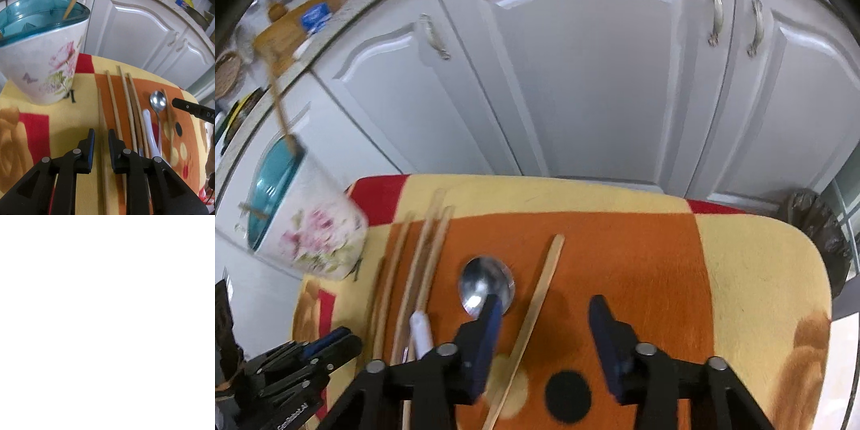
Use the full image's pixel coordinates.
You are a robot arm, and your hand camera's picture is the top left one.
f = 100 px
### Range to the floral utensil holder seen at (40, 66)?
6.5 cm, roughly.

### How far back from the lens is the metal spoon seen at (158, 101)?
Around 17.7 cm.

### What depth would a depth sensor at the camera report for point (106, 30)?
36.6 cm.

### What depth would a depth sensor at the camera report for the white spoon seen at (150, 129)?
Close to 15.4 cm.

